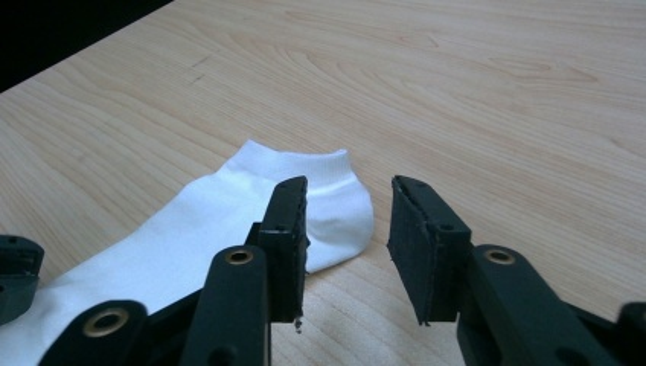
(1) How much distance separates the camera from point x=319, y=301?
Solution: Maybe 13.5 cm.
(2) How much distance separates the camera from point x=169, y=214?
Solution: Maybe 17.2 cm.
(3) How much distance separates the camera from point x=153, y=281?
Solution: Maybe 14.9 cm.
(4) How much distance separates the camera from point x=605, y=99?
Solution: Maybe 18.1 cm.
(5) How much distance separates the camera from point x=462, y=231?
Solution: Maybe 7.3 cm.
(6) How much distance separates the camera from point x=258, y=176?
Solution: Maybe 18.0 cm.
